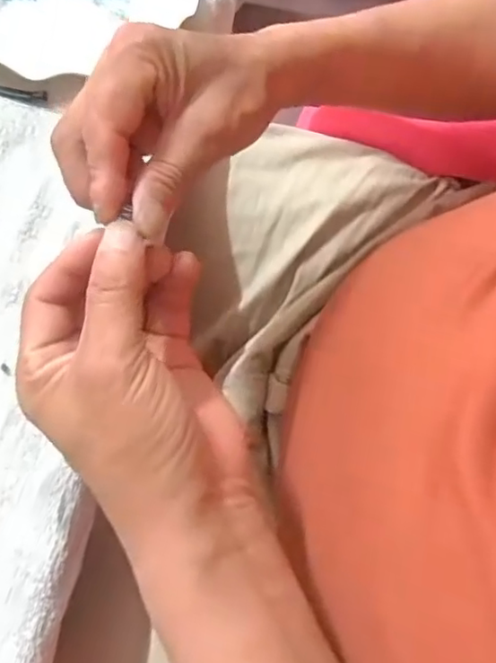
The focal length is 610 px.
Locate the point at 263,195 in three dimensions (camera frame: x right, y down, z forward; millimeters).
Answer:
(11, -101, 438)

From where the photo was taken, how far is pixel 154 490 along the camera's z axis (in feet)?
0.781

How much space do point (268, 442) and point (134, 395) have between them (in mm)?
175

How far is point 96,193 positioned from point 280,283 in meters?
0.213

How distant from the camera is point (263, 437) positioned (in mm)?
398

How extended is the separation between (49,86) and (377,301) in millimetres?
251

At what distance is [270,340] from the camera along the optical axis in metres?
0.415

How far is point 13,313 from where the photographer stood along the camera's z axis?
0.338 meters

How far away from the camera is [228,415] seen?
0.936 ft

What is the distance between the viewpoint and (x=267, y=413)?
0.402 m

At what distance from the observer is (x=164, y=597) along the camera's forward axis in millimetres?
245

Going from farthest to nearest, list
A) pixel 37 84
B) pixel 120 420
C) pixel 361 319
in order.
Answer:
pixel 37 84
pixel 361 319
pixel 120 420

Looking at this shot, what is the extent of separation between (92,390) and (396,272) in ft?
0.579

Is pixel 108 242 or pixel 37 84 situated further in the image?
pixel 37 84

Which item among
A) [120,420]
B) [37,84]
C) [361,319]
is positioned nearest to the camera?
[120,420]

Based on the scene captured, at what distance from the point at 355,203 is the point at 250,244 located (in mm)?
80

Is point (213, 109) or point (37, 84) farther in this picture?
point (37, 84)

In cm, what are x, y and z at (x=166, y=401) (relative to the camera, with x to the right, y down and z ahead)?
(-3.2, 2.4, 24.2)

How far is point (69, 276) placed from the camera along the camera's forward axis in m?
0.261

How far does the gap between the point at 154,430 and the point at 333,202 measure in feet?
0.834

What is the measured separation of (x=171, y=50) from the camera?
0.793 ft

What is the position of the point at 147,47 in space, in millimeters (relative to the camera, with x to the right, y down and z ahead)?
(-43, -121, 237)
